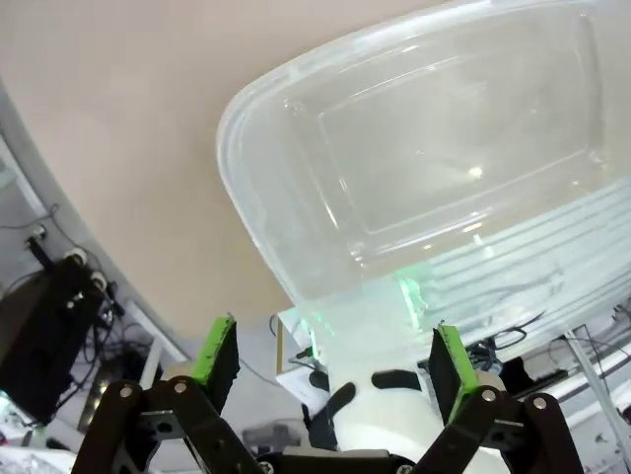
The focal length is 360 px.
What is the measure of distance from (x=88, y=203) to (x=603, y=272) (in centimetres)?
83.8

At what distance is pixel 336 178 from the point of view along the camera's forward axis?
27.2 centimetres

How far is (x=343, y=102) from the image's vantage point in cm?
24.0

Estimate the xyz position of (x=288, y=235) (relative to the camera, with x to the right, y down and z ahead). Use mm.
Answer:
(-23, -6, 298)

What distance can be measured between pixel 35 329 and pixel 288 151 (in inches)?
48.19

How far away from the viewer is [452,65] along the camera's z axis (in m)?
0.23

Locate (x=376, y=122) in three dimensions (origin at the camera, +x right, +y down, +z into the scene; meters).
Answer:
(0.044, -0.087, 0.249)

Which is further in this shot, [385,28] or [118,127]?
[118,127]

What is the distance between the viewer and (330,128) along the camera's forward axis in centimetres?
25.0

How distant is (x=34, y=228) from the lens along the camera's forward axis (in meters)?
1.19

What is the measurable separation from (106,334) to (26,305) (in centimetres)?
45.5

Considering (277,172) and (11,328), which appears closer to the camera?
(277,172)

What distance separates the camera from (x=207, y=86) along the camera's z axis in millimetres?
228

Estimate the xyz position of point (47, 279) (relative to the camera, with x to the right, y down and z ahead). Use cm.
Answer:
(-107.1, 15.1, 114.3)

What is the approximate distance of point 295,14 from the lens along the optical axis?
0.20 m

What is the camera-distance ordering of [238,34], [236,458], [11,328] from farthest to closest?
[11,328], [238,34], [236,458]

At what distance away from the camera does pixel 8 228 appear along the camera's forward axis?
3.816 feet

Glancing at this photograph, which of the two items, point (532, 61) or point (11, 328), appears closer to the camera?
point (532, 61)

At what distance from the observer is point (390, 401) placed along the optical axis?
329 millimetres

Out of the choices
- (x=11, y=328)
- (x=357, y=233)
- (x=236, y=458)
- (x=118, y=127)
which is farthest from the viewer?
(x=11, y=328)

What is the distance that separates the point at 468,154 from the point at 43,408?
125.6cm

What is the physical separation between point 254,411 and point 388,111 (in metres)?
2.20

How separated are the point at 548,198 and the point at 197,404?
1.106 feet
